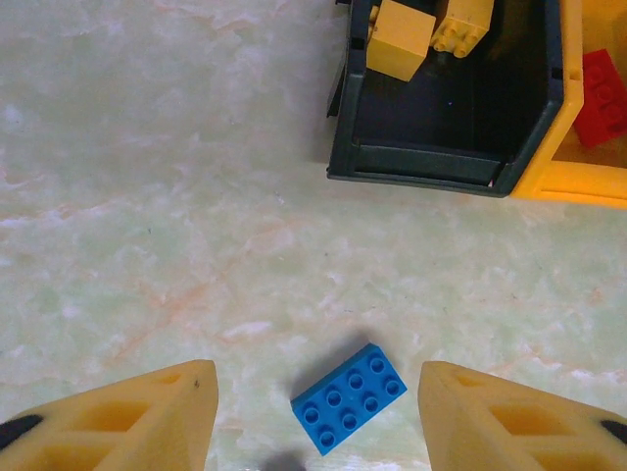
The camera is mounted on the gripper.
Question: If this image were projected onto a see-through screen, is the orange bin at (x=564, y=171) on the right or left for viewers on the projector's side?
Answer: Right.

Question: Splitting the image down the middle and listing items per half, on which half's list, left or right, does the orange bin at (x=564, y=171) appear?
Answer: Right.

